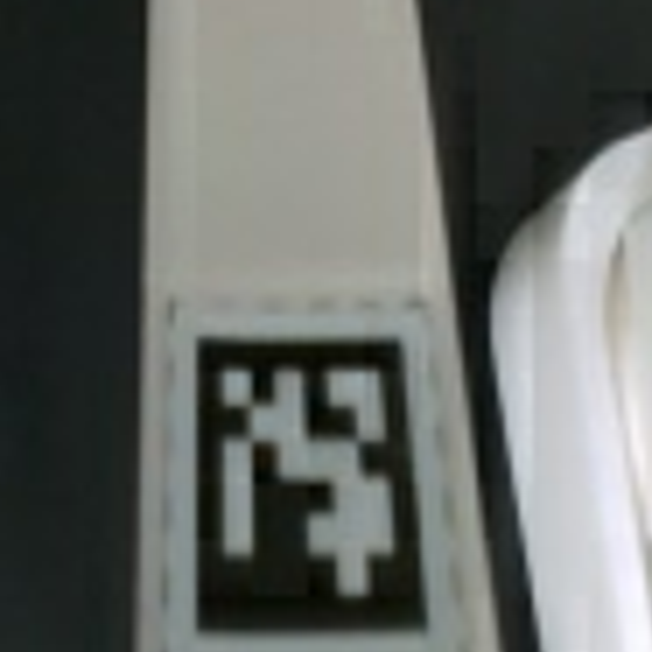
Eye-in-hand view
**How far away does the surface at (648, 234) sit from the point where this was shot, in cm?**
19.3 cm

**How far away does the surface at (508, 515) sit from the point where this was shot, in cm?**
21.6 cm

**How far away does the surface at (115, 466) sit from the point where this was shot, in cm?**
19.9 cm

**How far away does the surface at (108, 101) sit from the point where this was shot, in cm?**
20.6 cm

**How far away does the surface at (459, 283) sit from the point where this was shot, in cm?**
21.8 cm

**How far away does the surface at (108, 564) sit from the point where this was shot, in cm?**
19.7 cm

